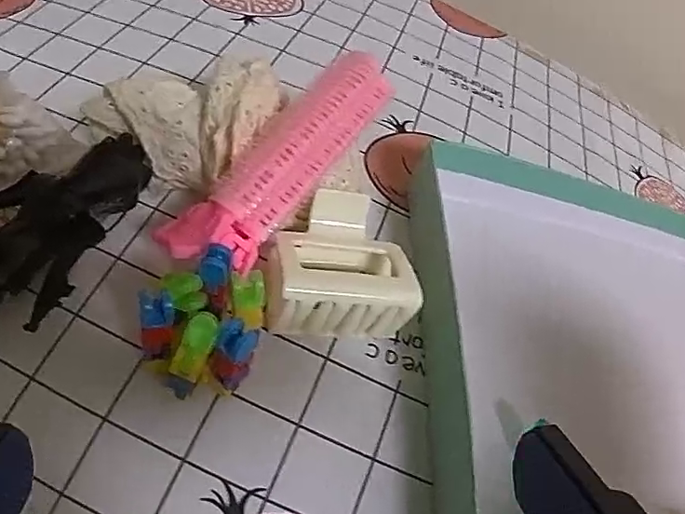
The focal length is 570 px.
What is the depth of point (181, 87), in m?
0.215
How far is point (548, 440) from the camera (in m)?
0.096
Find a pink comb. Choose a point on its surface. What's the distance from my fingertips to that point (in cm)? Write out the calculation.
Where the fingertips would meet: at (267, 415), depth: about 13.1 cm
Pink comb: at (300, 144), depth: about 19.7 cm
Forward = object depth - fingertip depth = 19.7 - 13.1 = 6.6 cm
Right of the fingertips: about 1.1 cm
Down from the fingertips: about -7.7 cm
Distance = sqrt(forward^2 + right^2 + down^2) = sqrt(6.6^2 + 1.1^2 + (-7.7)^2) = 10.2 cm
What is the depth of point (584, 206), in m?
0.271
